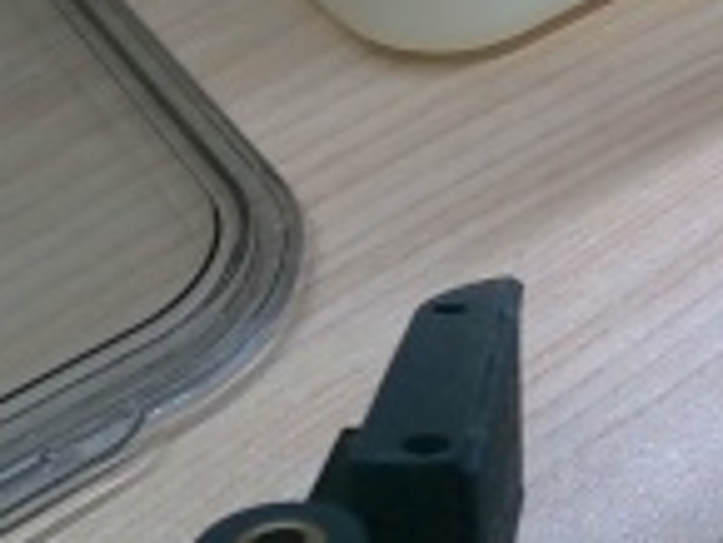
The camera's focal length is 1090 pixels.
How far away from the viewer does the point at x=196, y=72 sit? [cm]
21.3 cm.
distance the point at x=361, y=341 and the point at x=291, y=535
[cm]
8.9 cm.
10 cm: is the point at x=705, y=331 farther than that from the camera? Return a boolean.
True
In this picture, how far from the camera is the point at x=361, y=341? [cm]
16.2 cm.
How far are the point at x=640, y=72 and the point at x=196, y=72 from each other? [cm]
8.2 cm.
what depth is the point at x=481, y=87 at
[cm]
19.5 cm.
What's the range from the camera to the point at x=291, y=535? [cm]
7.3 cm.
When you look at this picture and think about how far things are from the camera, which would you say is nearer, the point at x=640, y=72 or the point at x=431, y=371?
The point at x=431, y=371.
